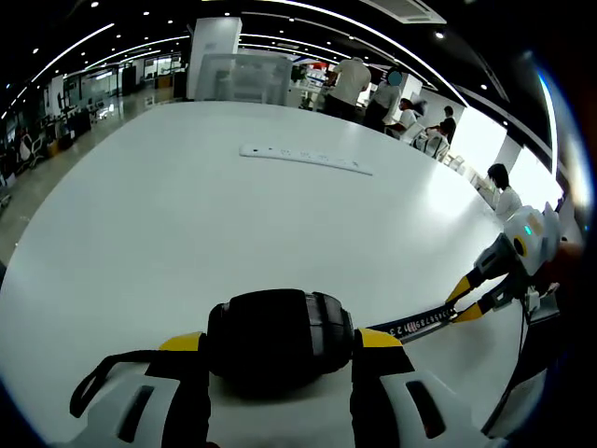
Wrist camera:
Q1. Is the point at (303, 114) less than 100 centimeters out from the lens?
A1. Yes

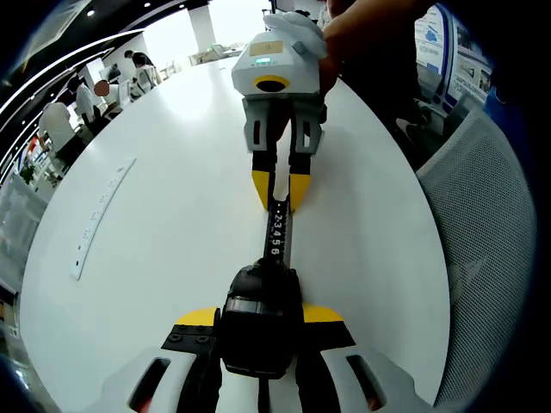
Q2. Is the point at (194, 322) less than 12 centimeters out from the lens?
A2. Yes

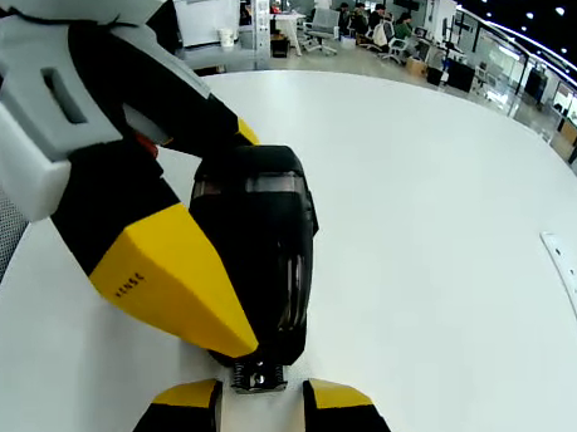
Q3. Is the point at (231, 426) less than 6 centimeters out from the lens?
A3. No

